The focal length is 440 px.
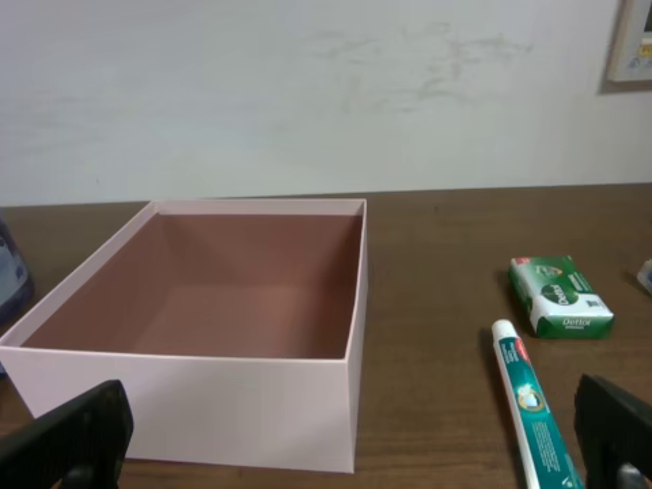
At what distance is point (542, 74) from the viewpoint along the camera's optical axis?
54.3cm

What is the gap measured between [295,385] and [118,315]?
194 millimetres

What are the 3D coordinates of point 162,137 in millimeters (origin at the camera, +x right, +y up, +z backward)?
(-221, 145, -603)

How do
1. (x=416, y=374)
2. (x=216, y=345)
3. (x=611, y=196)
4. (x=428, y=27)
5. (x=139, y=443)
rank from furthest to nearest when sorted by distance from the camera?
(x=611, y=196), (x=428, y=27), (x=216, y=345), (x=416, y=374), (x=139, y=443)

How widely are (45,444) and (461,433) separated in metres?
0.260

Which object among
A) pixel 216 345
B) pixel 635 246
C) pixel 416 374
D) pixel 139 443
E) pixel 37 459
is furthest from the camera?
pixel 635 246

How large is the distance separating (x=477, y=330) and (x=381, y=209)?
248 mm

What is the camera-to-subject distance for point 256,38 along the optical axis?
53.5 cm

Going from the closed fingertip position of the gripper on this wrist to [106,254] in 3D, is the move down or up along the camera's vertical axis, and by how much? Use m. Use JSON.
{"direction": "up", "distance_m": 0.027}

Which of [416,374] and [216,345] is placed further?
[216,345]

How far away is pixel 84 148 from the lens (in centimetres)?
61.4

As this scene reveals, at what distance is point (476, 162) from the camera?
1.982ft

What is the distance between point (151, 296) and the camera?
0.396 meters

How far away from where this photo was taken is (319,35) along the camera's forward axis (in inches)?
20.89

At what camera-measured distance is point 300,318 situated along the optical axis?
1.278 ft

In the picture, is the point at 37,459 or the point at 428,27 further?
the point at 428,27

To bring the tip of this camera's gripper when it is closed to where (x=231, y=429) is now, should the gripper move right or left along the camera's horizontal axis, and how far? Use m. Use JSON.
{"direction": "left", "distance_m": 0.056}

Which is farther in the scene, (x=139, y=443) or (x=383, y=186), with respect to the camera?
(x=383, y=186)

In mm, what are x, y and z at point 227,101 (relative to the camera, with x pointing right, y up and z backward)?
(-127, 186, -574)

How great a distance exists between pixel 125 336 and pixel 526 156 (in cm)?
53.6

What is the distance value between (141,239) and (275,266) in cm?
11.9

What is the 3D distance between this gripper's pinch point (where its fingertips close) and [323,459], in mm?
181

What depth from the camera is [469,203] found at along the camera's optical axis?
0.582 metres

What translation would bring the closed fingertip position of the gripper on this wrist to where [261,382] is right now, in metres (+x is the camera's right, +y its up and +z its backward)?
(-0.035, -0.035, -0.127)

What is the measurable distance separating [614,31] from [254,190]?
502 mm

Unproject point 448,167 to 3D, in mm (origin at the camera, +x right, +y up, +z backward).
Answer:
(172, 107, -610)

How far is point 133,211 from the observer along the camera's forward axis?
62.2 cm
